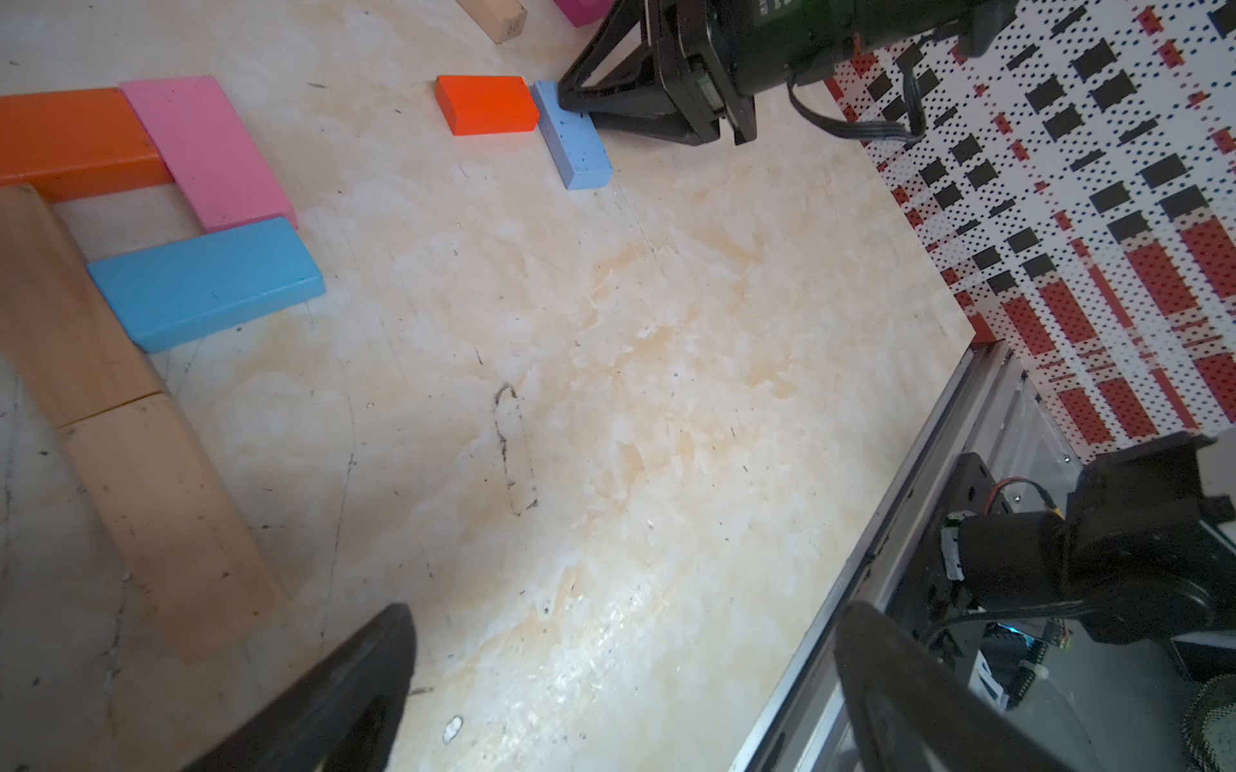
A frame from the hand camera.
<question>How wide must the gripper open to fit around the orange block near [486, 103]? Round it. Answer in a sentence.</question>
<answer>The breadth of the orange block near [486, 103] is about 3 centimeters.</answer>
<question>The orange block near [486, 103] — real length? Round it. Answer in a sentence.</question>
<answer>Physically, the orange block near [486, 103] is about 5 centimeters in length.</answer>
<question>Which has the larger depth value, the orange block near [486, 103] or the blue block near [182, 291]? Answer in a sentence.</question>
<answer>In terms of distance to the camera, between the orange block near [486, 103] and the blue block near [182, 291] the larger belongs to the orange block.</answer>
